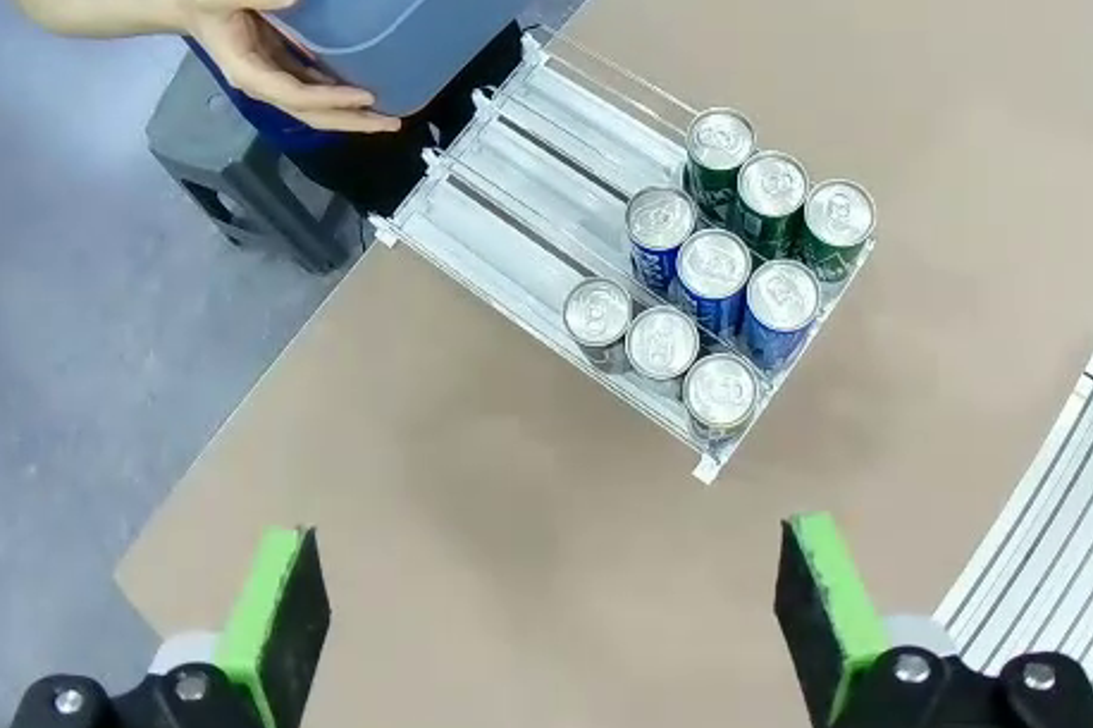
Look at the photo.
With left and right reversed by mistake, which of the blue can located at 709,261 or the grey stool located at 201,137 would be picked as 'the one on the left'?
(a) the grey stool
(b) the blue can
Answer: b
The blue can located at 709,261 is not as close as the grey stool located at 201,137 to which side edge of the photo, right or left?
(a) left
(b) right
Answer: a
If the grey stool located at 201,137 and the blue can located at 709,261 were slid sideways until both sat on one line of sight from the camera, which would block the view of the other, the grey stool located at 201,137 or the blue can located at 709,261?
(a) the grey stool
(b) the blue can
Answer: b
